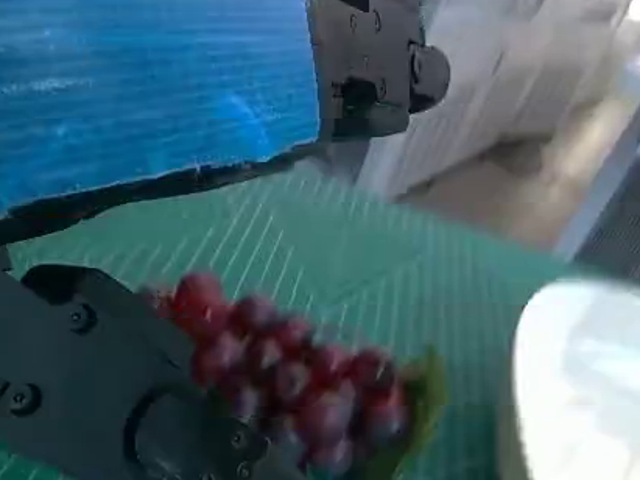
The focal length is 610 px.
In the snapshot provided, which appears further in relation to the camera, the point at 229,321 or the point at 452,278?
the point at 452,278

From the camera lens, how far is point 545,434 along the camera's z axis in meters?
0.29

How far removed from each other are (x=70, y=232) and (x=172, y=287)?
2.51 inches

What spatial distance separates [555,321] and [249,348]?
17.2 centimetres

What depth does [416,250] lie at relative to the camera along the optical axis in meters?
0.42

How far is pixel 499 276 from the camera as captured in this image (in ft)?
1.39

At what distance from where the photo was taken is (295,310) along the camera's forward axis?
324 mm

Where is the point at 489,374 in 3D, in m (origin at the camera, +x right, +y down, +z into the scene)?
(0.093, 0.074, 0.330)

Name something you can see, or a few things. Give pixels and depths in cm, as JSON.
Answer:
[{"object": "grapes", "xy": [284, 385], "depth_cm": 21.1}]

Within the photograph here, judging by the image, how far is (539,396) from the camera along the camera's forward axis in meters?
0.30

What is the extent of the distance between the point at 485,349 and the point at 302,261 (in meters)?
0.12

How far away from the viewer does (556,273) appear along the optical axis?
1.476 ft

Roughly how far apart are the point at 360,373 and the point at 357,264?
16.5 cm

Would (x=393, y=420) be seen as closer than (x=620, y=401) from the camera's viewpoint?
Yes

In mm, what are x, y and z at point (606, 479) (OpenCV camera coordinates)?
(138, 115, 284)

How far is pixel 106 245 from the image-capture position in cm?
32.1

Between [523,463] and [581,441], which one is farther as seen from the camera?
[581,441]

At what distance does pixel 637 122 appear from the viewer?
130.7cm
